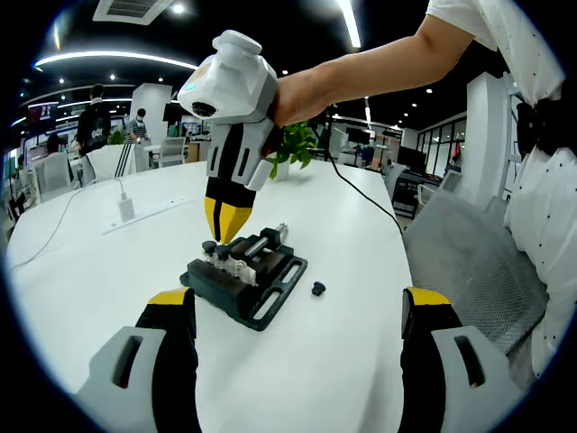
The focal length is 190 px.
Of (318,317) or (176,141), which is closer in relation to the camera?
(318,317)

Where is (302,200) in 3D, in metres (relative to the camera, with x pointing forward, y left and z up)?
(0.626, -0.024, 0.033)

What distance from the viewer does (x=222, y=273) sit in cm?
19.3

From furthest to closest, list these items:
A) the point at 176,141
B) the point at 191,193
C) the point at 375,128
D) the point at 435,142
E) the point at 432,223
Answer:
1. the point at 375,128
2. the point at 435,142
3. the point at 176,141
4. the point at 191,193
5. the point at 432,223

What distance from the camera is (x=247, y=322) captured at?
17.7 cm

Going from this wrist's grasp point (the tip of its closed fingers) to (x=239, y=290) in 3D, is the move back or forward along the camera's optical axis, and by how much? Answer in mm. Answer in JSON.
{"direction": "forward", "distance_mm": 60}

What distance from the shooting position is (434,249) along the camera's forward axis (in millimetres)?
301

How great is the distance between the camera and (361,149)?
447.7cm

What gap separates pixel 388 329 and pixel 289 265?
17.4 cm

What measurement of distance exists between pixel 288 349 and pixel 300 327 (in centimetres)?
3.3

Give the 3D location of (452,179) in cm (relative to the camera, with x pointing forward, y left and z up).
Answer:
(175.0, -194.4, 39.1)

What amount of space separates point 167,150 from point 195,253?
10.141ft

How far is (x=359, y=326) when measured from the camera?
0.628 ft

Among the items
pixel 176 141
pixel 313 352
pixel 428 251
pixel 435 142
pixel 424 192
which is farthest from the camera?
pixel 435 142

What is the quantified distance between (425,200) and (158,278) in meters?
2.570

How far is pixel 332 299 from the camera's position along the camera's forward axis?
0.771ft

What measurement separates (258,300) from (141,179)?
84.0cm

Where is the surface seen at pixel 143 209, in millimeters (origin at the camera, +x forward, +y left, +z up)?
(393, 407, 2)

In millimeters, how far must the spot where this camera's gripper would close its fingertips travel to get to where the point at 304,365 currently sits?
94

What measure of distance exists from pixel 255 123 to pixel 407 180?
119.59 inches

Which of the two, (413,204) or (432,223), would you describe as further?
(413,204)

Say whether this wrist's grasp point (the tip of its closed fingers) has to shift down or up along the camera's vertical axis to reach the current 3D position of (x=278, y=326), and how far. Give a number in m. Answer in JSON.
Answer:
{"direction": "down", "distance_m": 0.070}

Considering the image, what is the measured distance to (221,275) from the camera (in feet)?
0.624

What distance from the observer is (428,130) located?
4.935 meters

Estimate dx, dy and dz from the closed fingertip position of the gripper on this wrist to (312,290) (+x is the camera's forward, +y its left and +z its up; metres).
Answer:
(0.125, -0.020, -0.049)

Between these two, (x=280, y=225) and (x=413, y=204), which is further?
(x=413, y=204)

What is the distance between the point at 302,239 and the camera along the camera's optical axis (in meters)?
0.384
